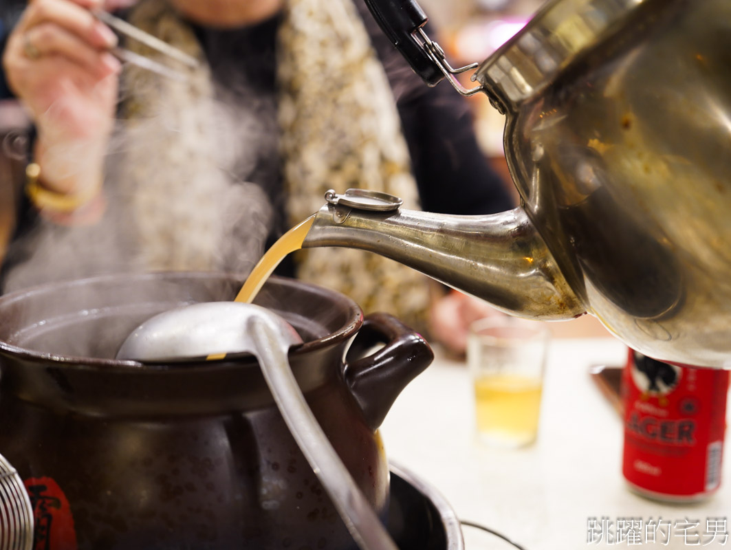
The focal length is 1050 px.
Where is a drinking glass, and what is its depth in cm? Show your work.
Location: (507, 377)
Endpoints: (507, 316), (508, 446)
Apparent size = sqrt((508 - 507)^2 + (446 - 316)^2) = 130 px
Physical size ≈ 8.9 cm
Depth = focal length * physical size / apparent size = 1050 * 8.9 / 130 = 71.9 cm
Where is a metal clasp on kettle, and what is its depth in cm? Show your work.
Location: (361, 202)
Endpoints: (327, 203), (403, 201)
Apparent size = sqrt((403 - 327)^2 + (203 - 201)^2) = 76 px
Physical size ≈ 3.5 cm
Depth = focal length * physical size / apparent size = 1050 * 3.5 / 76 = 48.4 cm
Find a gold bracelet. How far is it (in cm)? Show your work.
Location: (51, 196)
Endpoints: (25, 183), (82, 206)
Apparent size = sqrt((82 - 25)^2 + (206 - 183)^2) = 61 px
Physical size ≈ 5.8 cm
Depth = focal length * physical size / apparent size = 1050 * 5.8 / 61 = 99.8 cm
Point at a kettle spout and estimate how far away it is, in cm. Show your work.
Location: (453, 251)
Endpoints: (320, 210), (584, 308)
Apparent size = sqrt((584 - 320)^2 + (308 - 210)^2) = 282 px
Physical size ≈ 13.2 cm
Depth = focal length * physical size / apparent size = 1050 * 13.2 / 282 = 49.1 cm
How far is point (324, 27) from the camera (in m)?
1.125
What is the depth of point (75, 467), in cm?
44.7
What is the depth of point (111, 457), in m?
0.446
